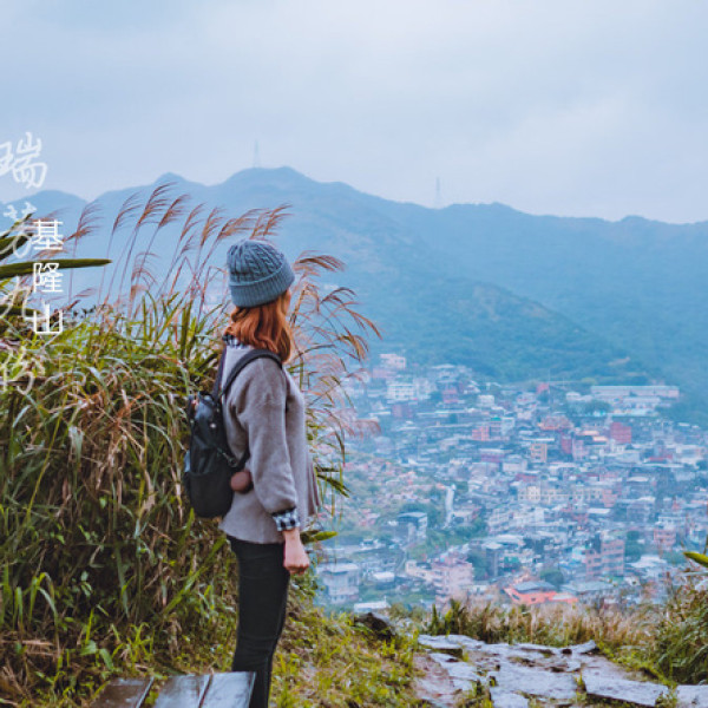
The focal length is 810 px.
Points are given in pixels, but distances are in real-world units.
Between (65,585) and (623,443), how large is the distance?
65.8 ft

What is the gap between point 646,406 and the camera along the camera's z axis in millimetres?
25188

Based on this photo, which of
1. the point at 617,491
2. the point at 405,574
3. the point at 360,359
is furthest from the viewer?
the point at 617,491

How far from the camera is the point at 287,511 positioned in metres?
2.10

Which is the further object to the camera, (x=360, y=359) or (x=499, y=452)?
(x=499, y=452)

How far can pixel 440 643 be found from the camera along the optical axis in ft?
14.7

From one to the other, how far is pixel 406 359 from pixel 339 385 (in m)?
21.6

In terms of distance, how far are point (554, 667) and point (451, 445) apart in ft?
52.5

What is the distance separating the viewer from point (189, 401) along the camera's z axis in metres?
2.49

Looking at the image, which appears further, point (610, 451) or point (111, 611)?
point (610, 451)

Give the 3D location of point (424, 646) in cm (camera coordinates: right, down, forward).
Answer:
(38, 158, 440)

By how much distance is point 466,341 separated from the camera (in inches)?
1144

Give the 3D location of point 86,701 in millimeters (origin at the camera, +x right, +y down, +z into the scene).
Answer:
(-854, 1110, 2598)

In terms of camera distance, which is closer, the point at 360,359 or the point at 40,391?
the point at 40,391

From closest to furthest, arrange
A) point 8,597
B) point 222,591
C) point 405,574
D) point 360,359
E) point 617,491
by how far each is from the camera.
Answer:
point 8,597, point 222,591, point 360,359, point 405,574, point 617,491

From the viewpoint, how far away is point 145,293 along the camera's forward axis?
3.55 m

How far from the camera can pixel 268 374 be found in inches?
83.8

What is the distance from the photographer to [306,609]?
3900mm

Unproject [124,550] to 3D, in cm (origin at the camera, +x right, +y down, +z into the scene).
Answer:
(-83, 71, 293)

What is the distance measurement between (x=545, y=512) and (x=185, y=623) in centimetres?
1305

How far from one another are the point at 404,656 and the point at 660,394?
24.6 metres

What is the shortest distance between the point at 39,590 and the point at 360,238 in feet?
103

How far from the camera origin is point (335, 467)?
3.81m
